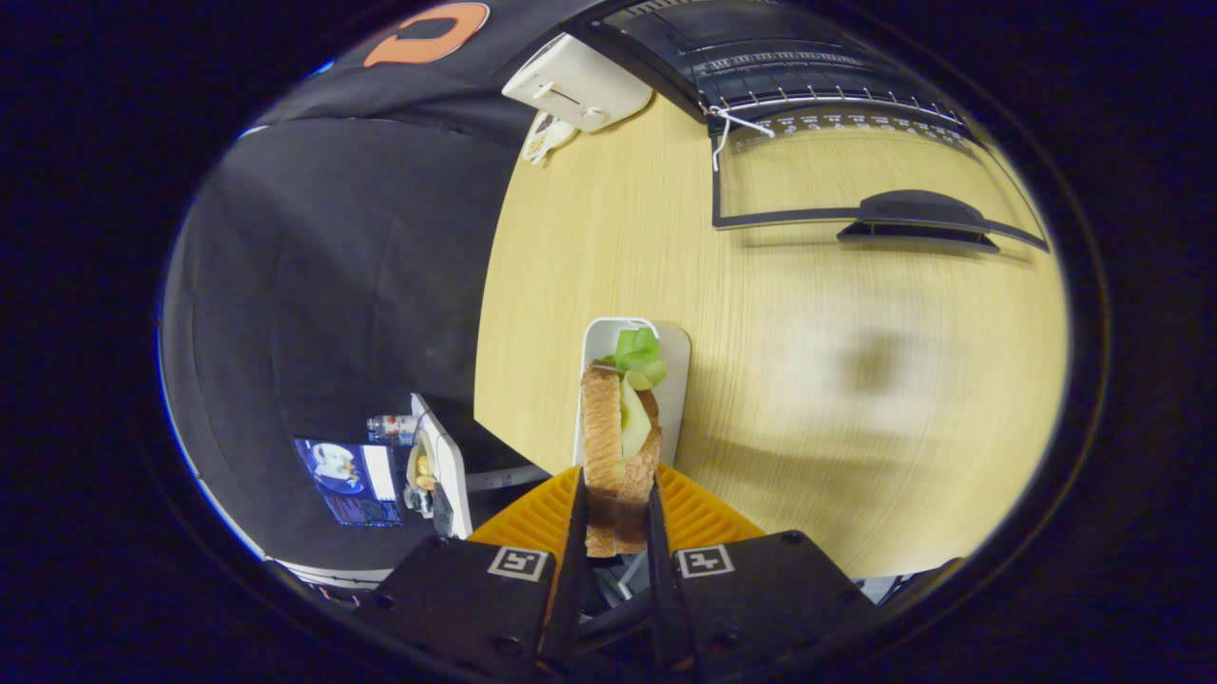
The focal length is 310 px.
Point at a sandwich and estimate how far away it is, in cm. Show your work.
Location: (614, 435)
Edges: (583, 442), (661, 442)
Size in the image = 661 − 583 = 78 px
Physical size ≈ 3.1 cm
Distance = focal length × physical size ÷ size in the image = 310 × 3.1 ÷ 78 = 12.3 cm
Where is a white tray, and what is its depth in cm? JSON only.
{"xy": [602, 331], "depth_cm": 22.7}
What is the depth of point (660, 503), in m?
0.102
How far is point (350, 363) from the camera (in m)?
0.710
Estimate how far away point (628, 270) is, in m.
0.262
